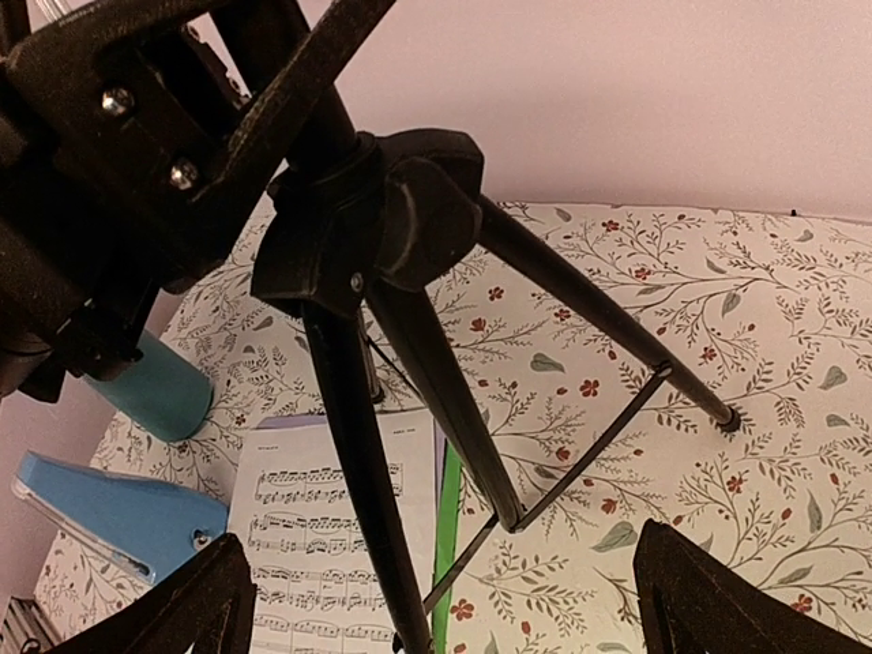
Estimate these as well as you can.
Where's the page near (292, 514) relative to the claw, left or right?
Left

What's the distance to the page near (292, 514) from the camera position?
14.8 inches

